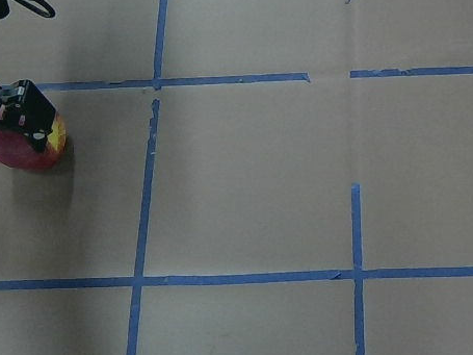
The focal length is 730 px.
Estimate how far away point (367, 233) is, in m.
0.803
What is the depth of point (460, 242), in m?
0.794
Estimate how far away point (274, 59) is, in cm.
90.0
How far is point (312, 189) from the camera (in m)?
0.829
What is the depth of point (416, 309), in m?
0.768
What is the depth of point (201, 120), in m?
0.869
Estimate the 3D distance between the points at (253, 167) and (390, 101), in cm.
17.9
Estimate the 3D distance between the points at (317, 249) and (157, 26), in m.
0.354
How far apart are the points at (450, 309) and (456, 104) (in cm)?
23.6
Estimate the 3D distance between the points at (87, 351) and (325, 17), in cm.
46.8
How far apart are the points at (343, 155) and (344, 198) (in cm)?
5.0
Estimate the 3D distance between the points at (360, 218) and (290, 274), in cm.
9.7
